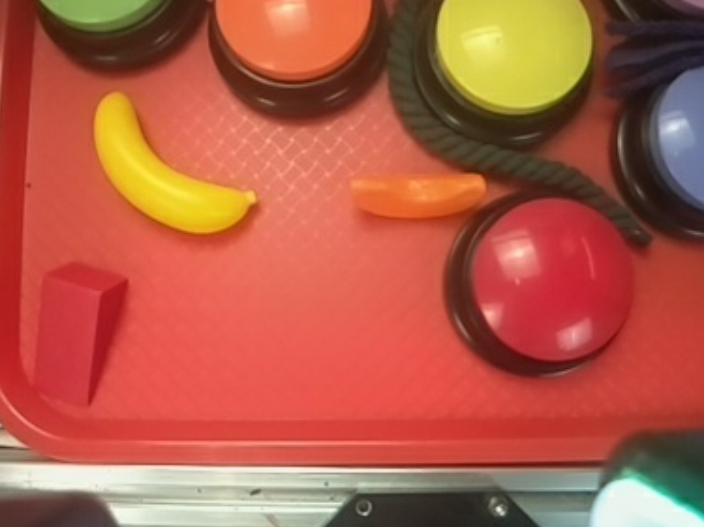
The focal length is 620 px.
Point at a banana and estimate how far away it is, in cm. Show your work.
Location: (169, 188)
Edge pixels: (94, 124), (230, 227)
Size in pixels = sqrt((230 - 94)^2 + (227 - 124)^2) = 171 px
True size ≈ 7.9 cm
Distance from the camera = focal length * true size / size in pixels = 620 * 7.9 / 171 = 28.6 cm
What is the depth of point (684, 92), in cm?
27.6
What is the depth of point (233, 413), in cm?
28.9
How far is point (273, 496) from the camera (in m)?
0.287
